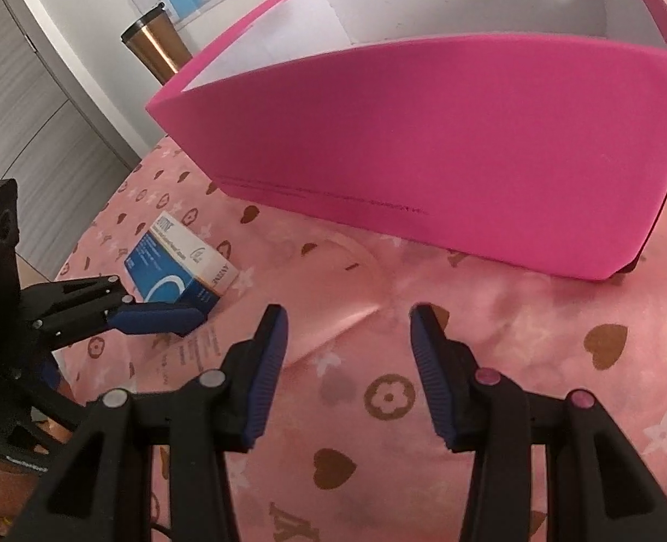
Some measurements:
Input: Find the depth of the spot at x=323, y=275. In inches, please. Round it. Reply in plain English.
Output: The spot at x=323, y=275 appears at a camera distance of 6 in.
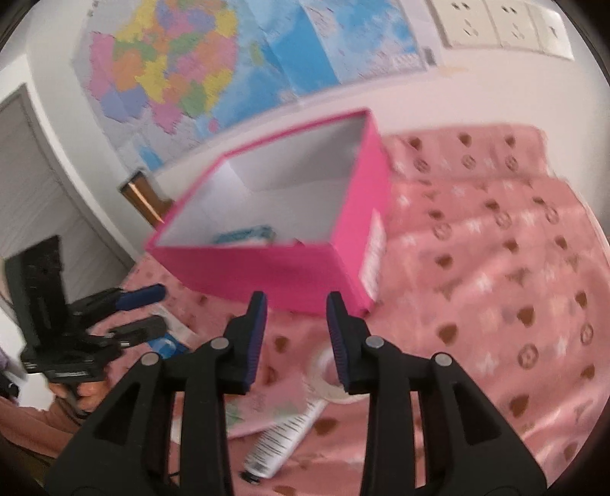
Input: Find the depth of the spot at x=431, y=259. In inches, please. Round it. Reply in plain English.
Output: The spot at x=431, y=259 appears at a camera distance of 8 in.
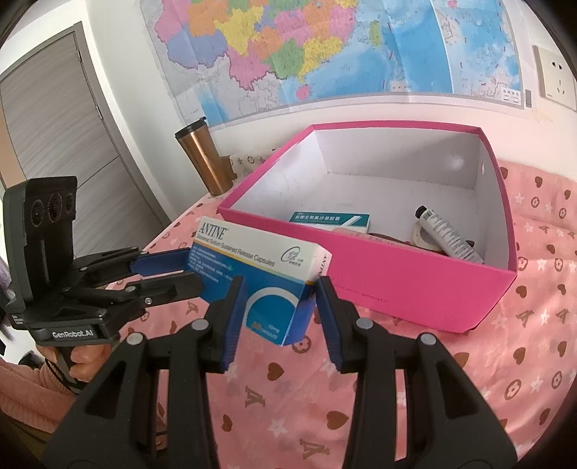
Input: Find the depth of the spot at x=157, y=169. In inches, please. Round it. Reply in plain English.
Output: The spot at x=157, y=169 appears at a camera distance of 46 in.
